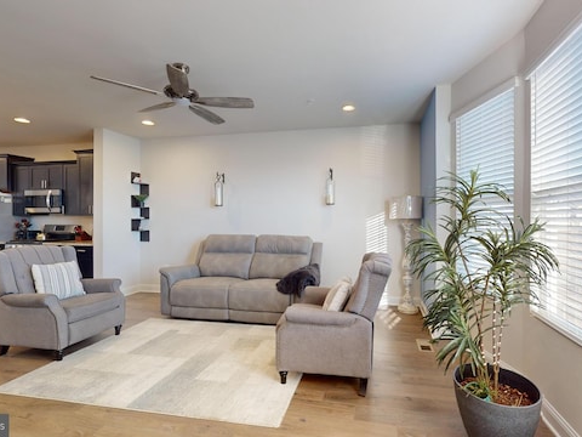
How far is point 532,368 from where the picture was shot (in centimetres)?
190

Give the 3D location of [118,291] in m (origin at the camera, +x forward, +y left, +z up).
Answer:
(3.49, 1.86, -0.81)

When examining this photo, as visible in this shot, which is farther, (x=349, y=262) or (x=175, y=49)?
(x=349, y=262)

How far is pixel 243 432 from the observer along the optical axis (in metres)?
1.82

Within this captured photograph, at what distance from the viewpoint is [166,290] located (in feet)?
13.1

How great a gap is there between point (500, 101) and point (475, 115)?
11.8 inches

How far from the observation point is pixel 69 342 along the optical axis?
2.93 meters

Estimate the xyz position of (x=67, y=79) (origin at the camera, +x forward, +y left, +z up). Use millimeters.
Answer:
(3247, 2204, 1398)

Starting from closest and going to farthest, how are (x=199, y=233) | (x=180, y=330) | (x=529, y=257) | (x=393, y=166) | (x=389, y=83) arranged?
1. (x=529, y=257)
2. (x=389, y=83)
3. (x=180, y=330)
4. (x=393, y=166)
5. (x=199, y=233)

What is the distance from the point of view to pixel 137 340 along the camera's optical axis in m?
3.29

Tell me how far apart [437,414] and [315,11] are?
2848 mm

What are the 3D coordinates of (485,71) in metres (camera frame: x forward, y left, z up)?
(2.47, -1.80, 1.35)

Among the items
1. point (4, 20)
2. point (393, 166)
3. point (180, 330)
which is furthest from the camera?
point (393, 166)

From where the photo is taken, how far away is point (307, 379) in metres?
2.37

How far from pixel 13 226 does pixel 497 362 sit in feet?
24.2

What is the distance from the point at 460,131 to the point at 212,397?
327cm

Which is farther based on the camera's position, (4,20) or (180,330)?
(180,330)

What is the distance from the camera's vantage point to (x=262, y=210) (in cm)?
492

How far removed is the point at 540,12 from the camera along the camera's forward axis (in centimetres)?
184

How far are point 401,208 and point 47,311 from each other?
393 cm

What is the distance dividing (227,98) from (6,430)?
9.06 ft

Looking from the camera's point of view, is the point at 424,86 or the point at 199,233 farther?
the point at 199,233

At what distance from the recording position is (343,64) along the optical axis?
8.74ft
